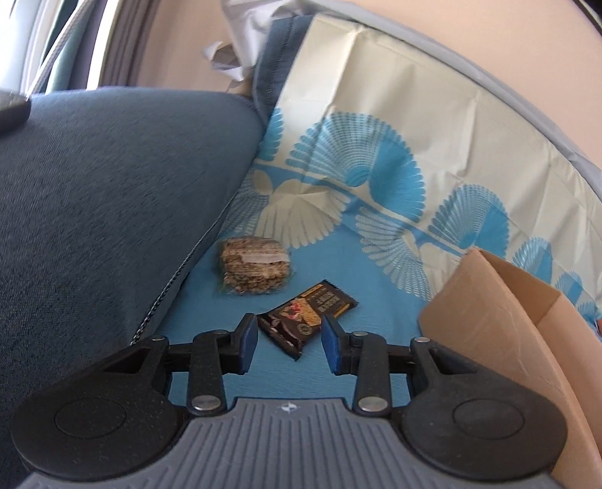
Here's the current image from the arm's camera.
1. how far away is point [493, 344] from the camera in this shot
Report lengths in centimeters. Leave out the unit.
21.6
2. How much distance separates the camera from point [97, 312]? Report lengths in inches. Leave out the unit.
4.1
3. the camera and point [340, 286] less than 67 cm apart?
yep
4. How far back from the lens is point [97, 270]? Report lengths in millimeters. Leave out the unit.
102
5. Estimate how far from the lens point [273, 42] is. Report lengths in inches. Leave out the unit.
17.7
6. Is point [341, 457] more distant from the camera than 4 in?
nope
